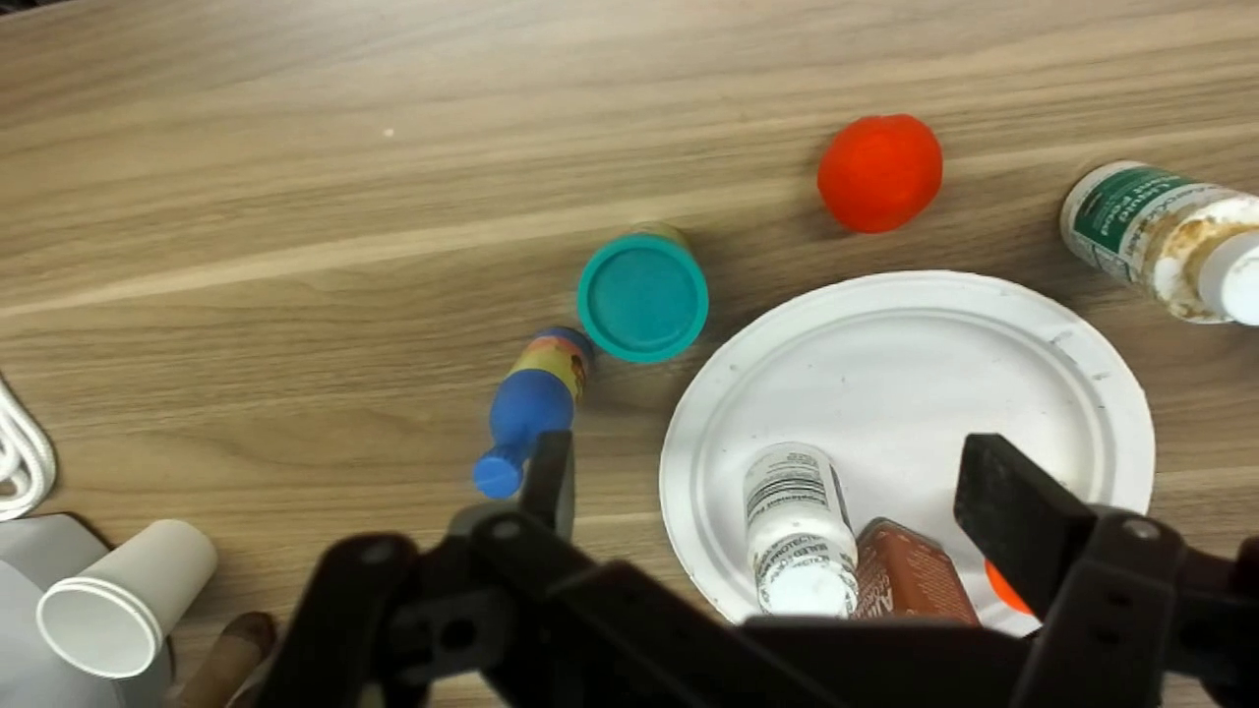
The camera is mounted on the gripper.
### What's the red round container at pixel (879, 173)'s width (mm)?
44 millimetres

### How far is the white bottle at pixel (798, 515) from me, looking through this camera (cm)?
29.9 centimetres

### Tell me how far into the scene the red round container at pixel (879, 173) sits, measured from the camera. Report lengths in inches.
10.1 inches

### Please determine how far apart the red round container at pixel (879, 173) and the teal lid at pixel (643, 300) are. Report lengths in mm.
97 millimetres

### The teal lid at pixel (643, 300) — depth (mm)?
280 millimetres

